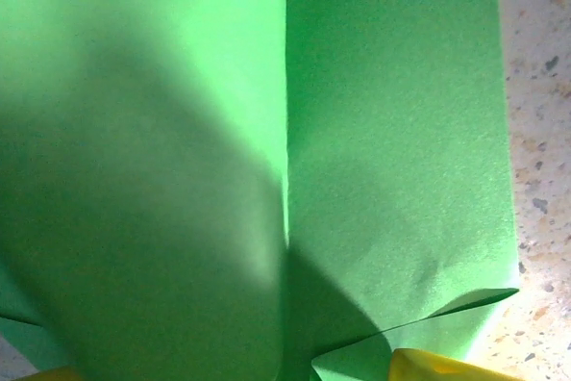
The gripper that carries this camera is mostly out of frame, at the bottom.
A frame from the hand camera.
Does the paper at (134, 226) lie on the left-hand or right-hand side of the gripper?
The paper at (134, 226)? left.
